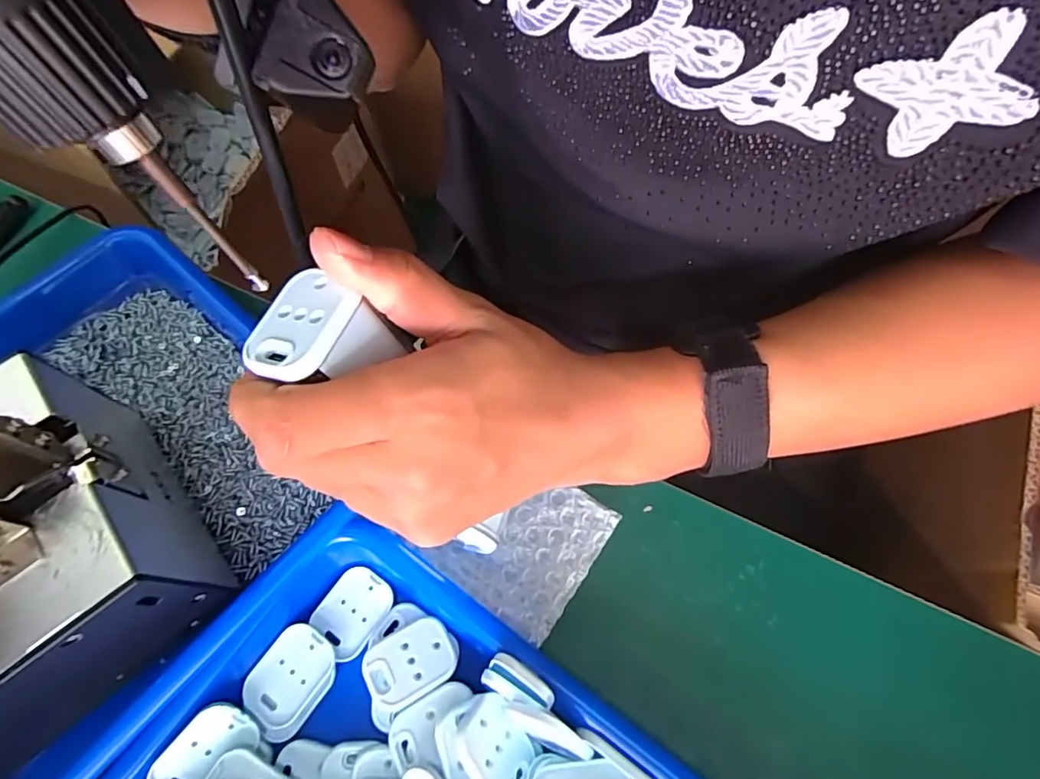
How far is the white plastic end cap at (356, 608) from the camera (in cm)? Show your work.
Opposite edges: (392, 588), (336, 661)
Actual size ≈ 4.4 cm
Size in pixels = √((392 − 336)² + (661 − 588)²) = 92 px
Focal length ≈ 550 px
Depth = focal length × actual size / size in pixels = 550 × 4.4 / 92 = 26.3 cm
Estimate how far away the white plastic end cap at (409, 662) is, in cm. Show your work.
Opposite edges: (367, 689), (452, 636)
Actual size ≈ 4.5 cm
Size in pixels = √((452 − 367)² + (689 − 636)²) = 100 px
Depth = focal length × actual size / size in pixels = 550 × 4.5 / 100 = 24.8 cm
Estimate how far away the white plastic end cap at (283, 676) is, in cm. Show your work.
Opposite edges: (325, 637), (257, 722)
Actual size ≈ 4.9 cm
Size in pixels = √((325 − 257)² + (722 − 637)²) = 109 px
Depth = focal length × actual size / size in pixels = 550 × 4.9 / 109 = 24.7 cm
